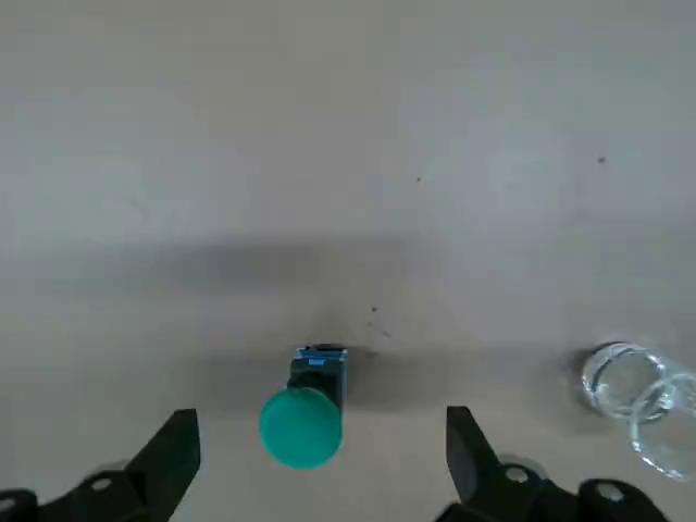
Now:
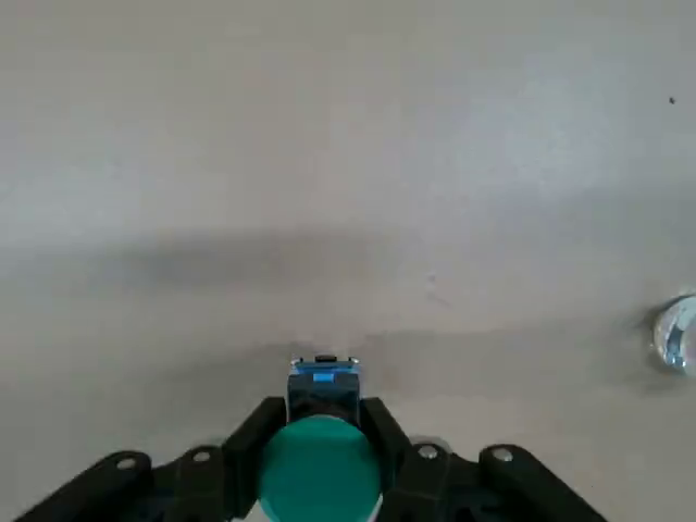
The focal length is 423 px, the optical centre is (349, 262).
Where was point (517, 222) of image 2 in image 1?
[452, 262]
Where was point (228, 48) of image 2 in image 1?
[203, 97]
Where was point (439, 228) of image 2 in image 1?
[380, 264]
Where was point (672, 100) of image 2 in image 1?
[601, 160]
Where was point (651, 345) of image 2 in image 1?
[579, 387]
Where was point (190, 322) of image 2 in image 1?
[159, 331]
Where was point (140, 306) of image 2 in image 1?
[118, 314]
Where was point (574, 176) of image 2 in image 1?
[508, 224]
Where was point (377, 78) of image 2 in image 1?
[330, 128]
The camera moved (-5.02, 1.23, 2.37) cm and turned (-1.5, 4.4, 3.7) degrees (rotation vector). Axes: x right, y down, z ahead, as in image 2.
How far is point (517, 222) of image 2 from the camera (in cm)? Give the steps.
Same point in image 1: (452, 262)
Lens distortion: small
Corrected for the turn = (452, 262) rotated by (1.5, -4.4, -3.7) degrees = (418, 246)
Disparity in x = 418 - 517 = -99 px
Pixels from centre = 418 - 349 = 69 px
Depth = (focal length * move right - pixels from centre * move ahead) / disparity = (423 * (-5.02) - 69 * 2.37) / (-99) = (-2123.46 - 163.53) / (-99) = -2286.99 / (-99) = 23.1 cm
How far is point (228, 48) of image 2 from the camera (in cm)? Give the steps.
Same point in image 1: (203, 97)
Lens distortion: small
Corrected for the turn = (203, 97) rotated by (1.5, -4.4, -3.7) degrees = (152, 90)
Disparity in x = 152 - 228 = -76 px
Pixels from centre = 152 - 349 = -197 px
Depth = (focal length * move right - pixels from centre * move ahead) / disparity = (423 * (-5.02) - (-197) * 2.37) / (-76) = (-2123.46 - (-466.89)) / (-76) = -1656.57 / (-76) = 21.8 cm
